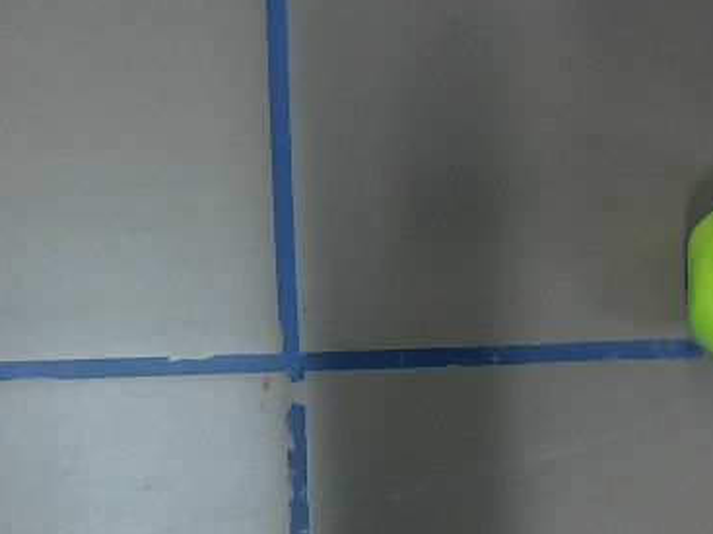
**Range to the spot at pixel (272,98)?**
It's roughly 0.446 meters from the lens.

**Range to the spot at pixel (346,315)?**
It's roughly 0.459 meters from the lens.

**Range to the spot at pixel (399,216)?**
It's roughly 0.456 meters from the lens.

**Range to the spot at pixel (10,61)?**
It's roughly 0.436 meters from the lens.

